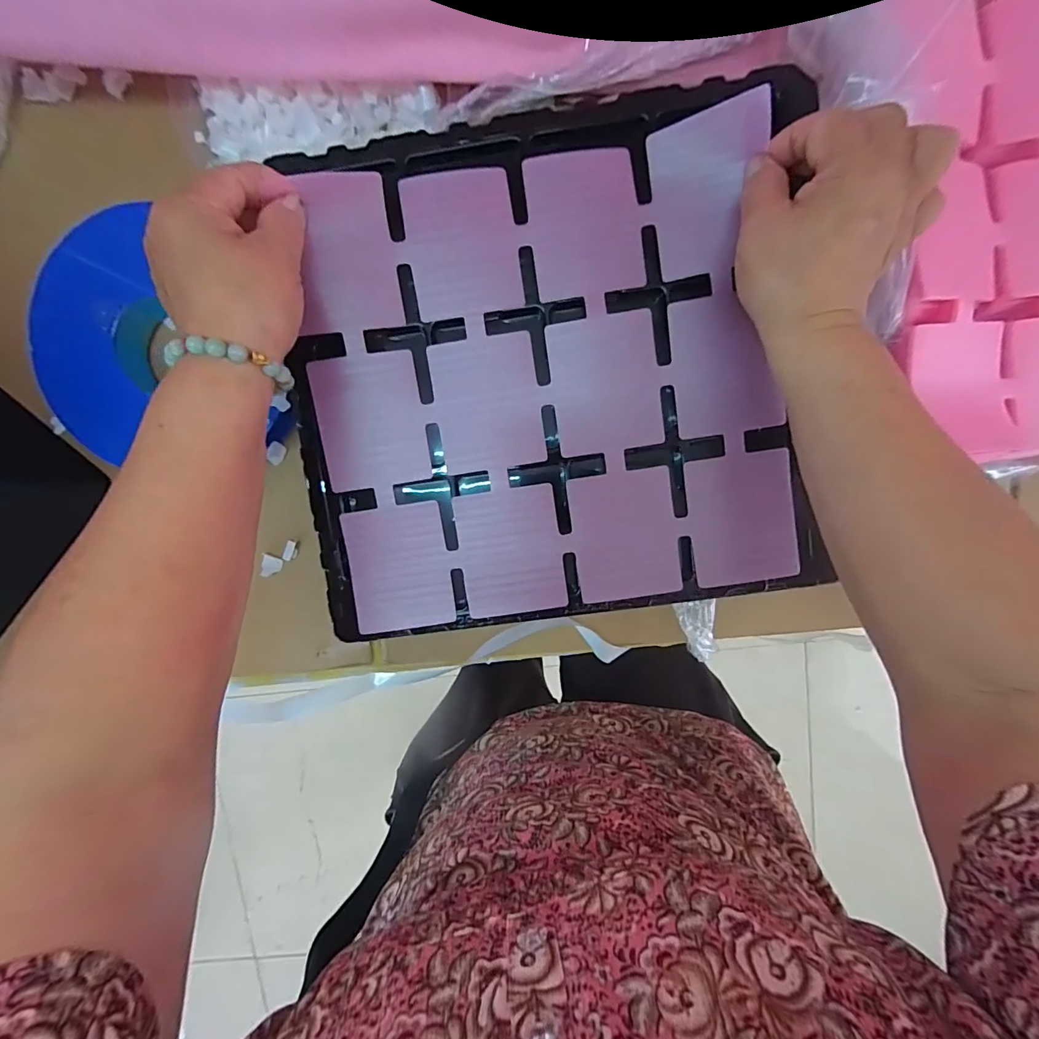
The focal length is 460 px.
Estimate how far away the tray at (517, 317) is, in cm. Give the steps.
Endpoints: (270, 165), (816, 98)
Real size ≈ 37.0 cm
Size in the image = sqrt((816 - 270)^2 + (165 - 98)^2) = 550 px
Depth = focal length * real size / size in the image = 460 * 37.0 / 550 = 30.9 cm
